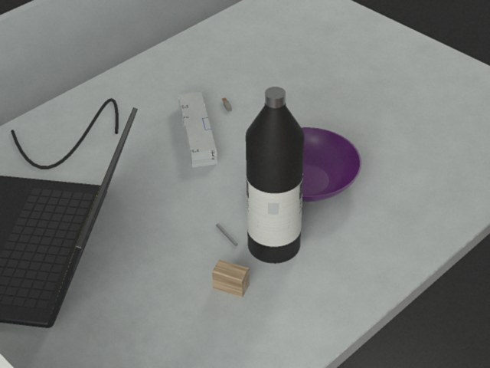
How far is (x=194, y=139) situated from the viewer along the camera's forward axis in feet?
5.379

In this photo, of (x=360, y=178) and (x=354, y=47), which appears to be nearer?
(x=360, y=178)

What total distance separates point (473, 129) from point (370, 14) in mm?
446

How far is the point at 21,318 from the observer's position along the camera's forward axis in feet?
4.473

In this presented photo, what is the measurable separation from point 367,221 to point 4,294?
61.0 cm

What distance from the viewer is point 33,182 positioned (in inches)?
62.74

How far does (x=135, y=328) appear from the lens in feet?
4.464

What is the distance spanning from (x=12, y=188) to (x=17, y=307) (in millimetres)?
278

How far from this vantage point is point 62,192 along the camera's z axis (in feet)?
5.165

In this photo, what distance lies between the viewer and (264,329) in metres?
1.356

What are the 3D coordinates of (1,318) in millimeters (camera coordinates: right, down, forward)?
(-373, 206, 1365)

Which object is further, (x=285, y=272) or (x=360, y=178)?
(x=360, y=178)

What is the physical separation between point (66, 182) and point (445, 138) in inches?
27.90

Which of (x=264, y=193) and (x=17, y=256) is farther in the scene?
(x=17, y=256)

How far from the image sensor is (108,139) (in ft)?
5.575

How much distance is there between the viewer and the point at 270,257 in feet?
4.748

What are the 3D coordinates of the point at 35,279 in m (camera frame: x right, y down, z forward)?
(-0.334, 0.152, 1.422)

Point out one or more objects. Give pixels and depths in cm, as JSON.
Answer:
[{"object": "block", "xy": [230, 278], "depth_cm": 138.1}]
